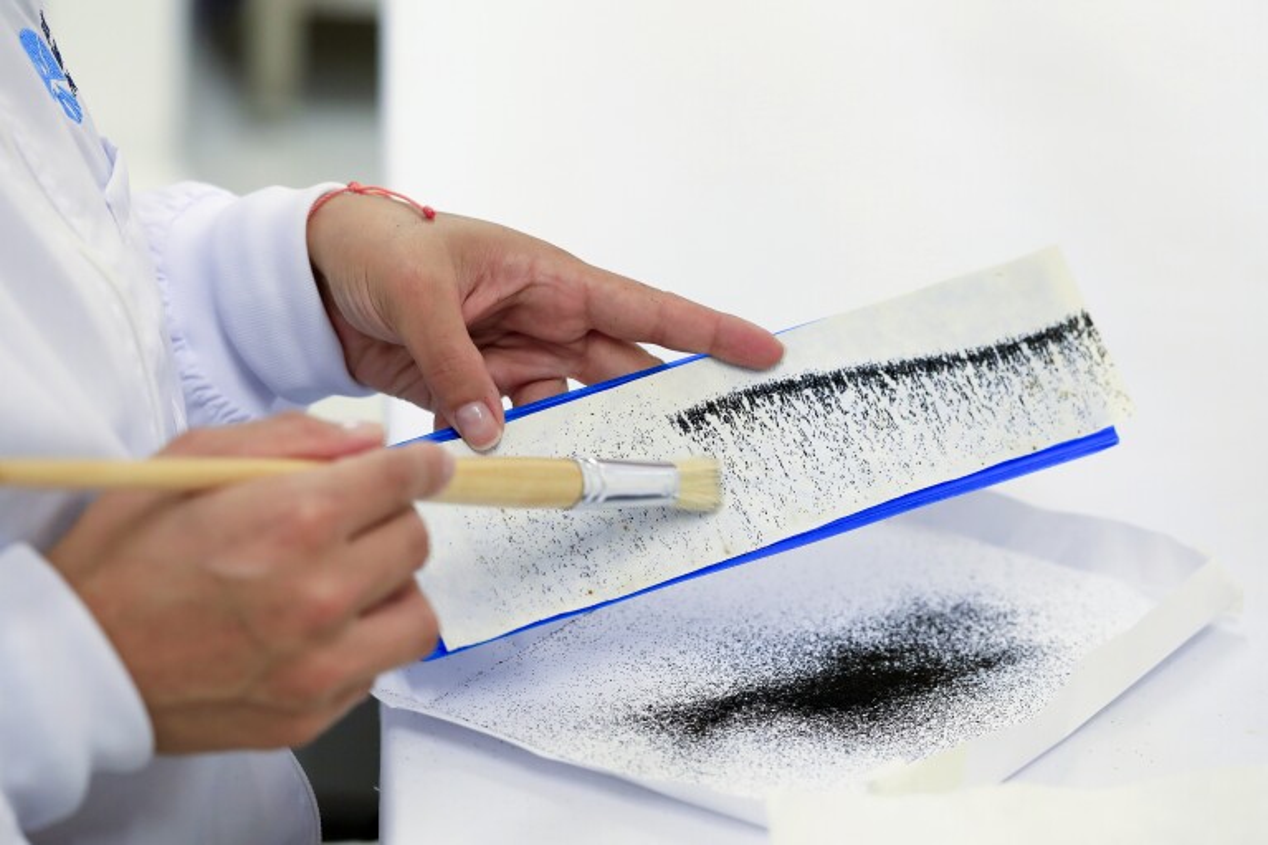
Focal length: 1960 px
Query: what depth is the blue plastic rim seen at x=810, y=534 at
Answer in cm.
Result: 68.9cm
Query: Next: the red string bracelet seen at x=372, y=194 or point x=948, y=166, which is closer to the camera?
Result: the red string bracelet seen at x=372, y=194
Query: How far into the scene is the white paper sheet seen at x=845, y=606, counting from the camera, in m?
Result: 0.709m
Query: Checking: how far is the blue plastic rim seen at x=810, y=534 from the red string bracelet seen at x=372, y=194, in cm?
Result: 21.5cm
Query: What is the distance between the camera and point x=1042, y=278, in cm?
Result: 71.0cm
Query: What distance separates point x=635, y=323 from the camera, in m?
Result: 0.731m
